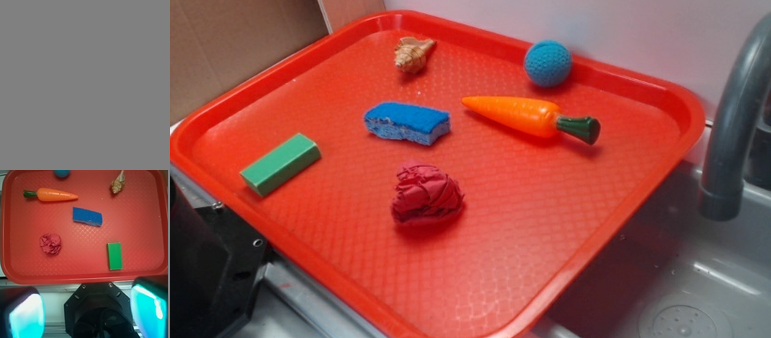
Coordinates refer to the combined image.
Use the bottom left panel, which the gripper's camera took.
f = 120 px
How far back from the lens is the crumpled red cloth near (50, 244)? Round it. about 26 centimetres
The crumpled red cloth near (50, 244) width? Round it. about 4 centimetres
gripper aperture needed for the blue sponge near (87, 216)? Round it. about 3 centimetres
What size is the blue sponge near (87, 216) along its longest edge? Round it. about 7 centimetres
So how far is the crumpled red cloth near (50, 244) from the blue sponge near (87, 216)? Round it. about 10 centimetres
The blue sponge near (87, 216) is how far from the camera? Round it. about 27 centimetres
